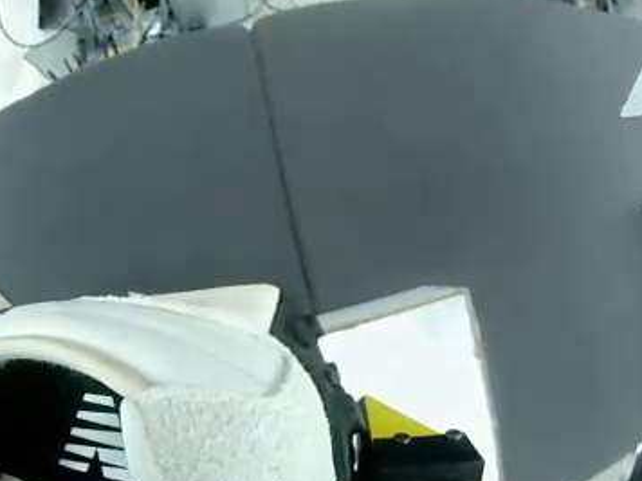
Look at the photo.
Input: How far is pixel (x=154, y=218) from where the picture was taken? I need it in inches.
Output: 14.5
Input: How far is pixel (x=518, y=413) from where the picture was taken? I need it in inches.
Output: 14.0
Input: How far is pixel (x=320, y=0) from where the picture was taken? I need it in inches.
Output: 48.6
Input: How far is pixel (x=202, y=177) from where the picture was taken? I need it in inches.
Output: 14.8
